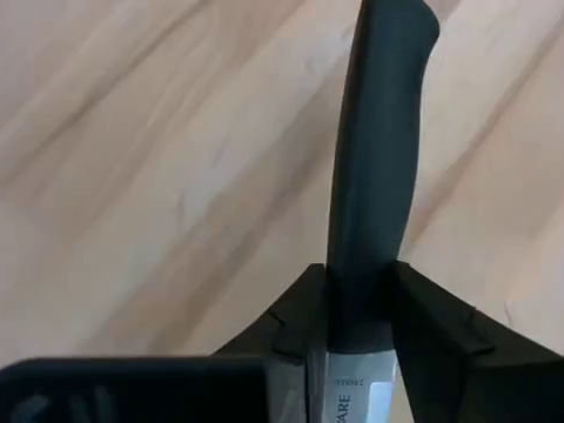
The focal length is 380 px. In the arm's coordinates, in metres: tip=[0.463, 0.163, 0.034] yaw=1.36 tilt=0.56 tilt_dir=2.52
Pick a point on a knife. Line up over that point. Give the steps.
Knife: pixel (377, 153)
Going straight down, the gripper lands at: (354, 278)
Offset right in the image ~ 0.000 m
Offset up in the image ~ 0.032 m
Image right, in the arm's axes = (cos(yaw), sin(yaw)) = (cos(1.36), sin(1.36)) = (0.209, 0.978)
Image up, in the arm's axes = (-sin(yaw), cos(yaw)) = (-0.978, 0.209)
Move = offset right * image right + offset up * image up = 0.000 * (0.209, 0.978) + 0.032 * (-0.978, 0.209) = (-0.031, 0.007) m
Goal = tip + move = (0.463, 0.163) + (-0.031, 0.007) = (0.432, 0.170) m
Distance to move = sqrt((-0.031)**2 + 0.007**2) = 0.032 m
Lined up before moving (within 0.02 m)? 0.032 >= 0.02, so no
